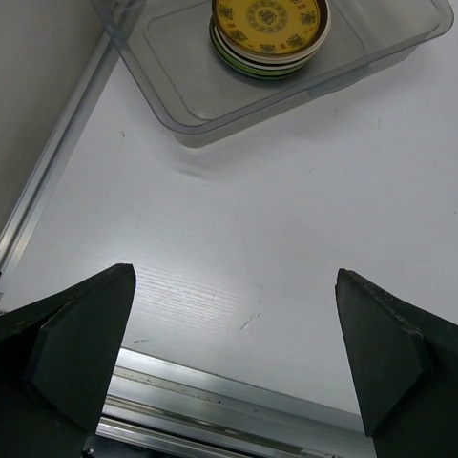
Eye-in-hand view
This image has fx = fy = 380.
Q: What is the distance that the fingertips are from the yellow patterned plate @ column 265, row 28, in metres? No need to be exact.
A: roughly 0.44m
